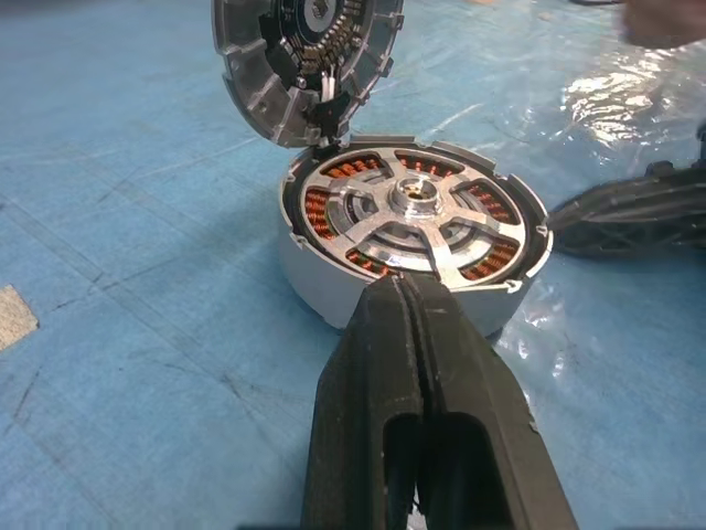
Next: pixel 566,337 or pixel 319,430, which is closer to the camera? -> pixel 319,430
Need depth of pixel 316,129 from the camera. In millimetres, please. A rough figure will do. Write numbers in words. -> one hundred sixty-two millimetres
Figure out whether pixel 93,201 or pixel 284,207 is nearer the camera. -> pixel 284,207
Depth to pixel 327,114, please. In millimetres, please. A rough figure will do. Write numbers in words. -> one hundred sixty millimetres
